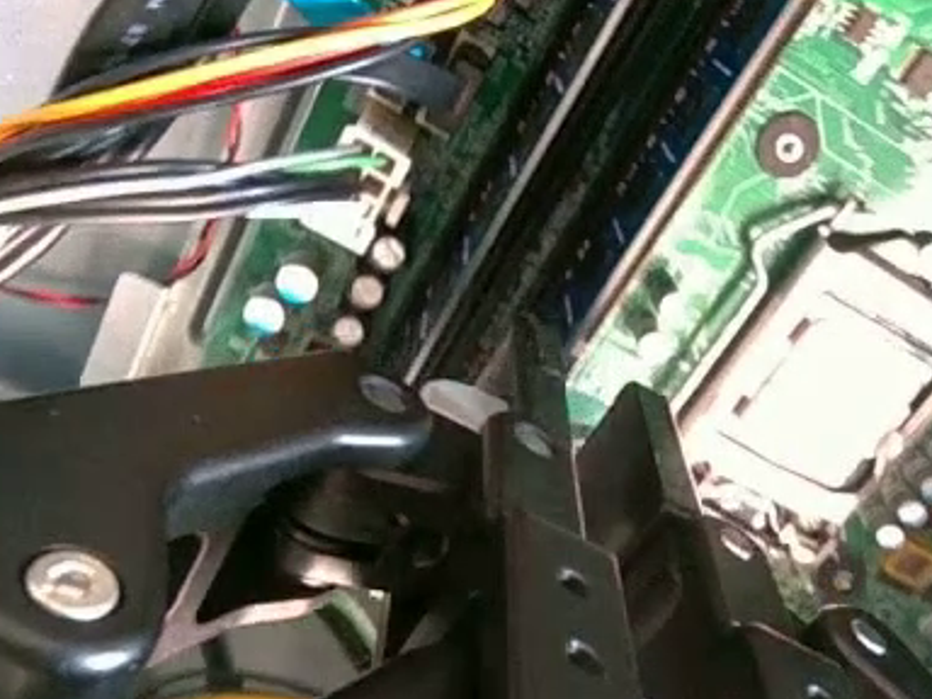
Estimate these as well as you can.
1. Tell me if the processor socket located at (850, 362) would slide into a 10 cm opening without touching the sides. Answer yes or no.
yes
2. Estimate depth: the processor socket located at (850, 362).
20 cm
